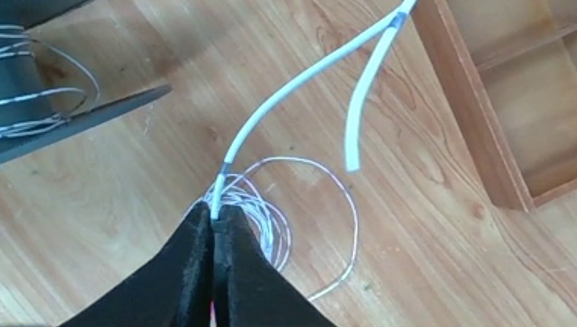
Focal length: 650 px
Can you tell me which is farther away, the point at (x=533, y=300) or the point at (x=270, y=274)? The point at (x=533, y=300).
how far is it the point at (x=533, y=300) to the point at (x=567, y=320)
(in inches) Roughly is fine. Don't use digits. One inch.
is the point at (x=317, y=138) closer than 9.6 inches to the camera No.
